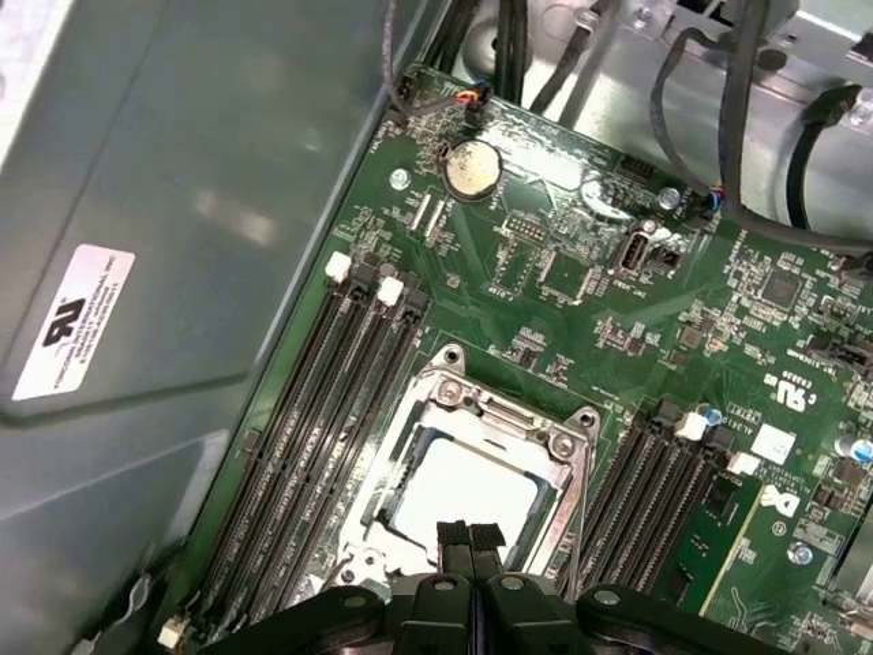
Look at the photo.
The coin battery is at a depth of 0.20 metres.
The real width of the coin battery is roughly 0.02 metres.
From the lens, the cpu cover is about 0.20 metres away.
